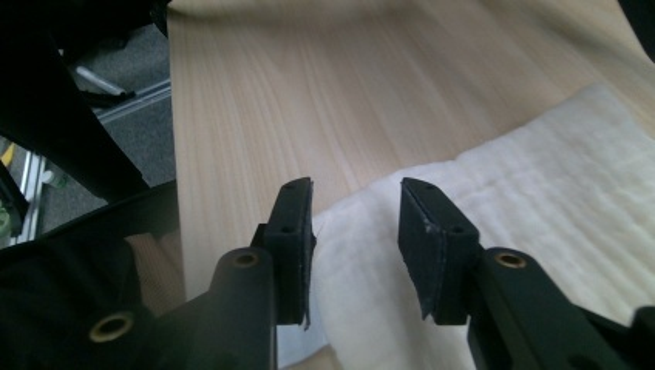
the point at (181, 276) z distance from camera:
0.243 m
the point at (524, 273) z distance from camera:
0.062 m
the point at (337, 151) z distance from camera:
0.163 m
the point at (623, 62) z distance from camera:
0.155 m
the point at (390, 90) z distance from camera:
0.175 m
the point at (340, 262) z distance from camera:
0.138 m
